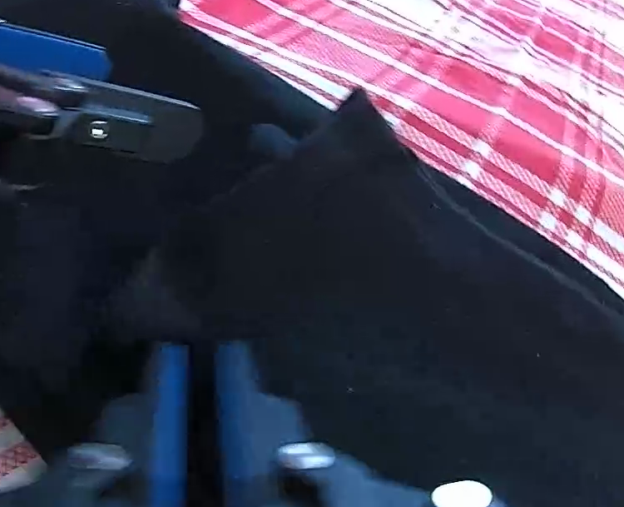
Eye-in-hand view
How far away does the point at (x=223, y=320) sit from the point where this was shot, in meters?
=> 0.129 m.
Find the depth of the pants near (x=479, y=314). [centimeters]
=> 13.9 cm.
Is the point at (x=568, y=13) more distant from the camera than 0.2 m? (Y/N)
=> Y.
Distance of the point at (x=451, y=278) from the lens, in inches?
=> 5.6 in.
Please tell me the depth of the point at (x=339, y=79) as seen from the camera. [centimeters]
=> 22.1 cm.
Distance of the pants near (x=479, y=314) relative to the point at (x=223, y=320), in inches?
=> 2.8 in.
